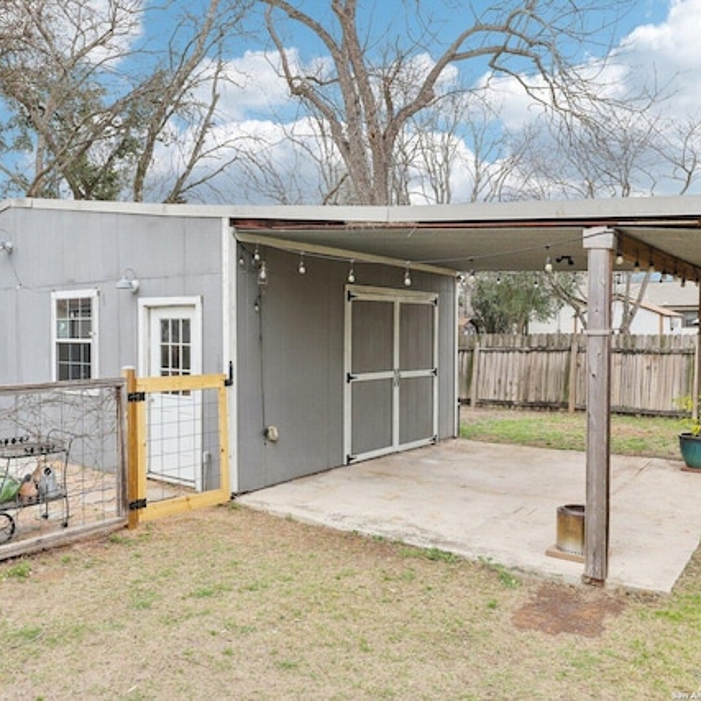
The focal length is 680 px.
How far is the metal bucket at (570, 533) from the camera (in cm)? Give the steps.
Edge pixels: (571, 503), (570, 554)
Physical span ≈ 32.7 cm
Span in pixels = √((571 - 570)² + (554 - 503)²) = 51 px
Distance from the camera = focal length × physical span / span in pixels = 680 × 32.7 / 51 = 436.0 cm
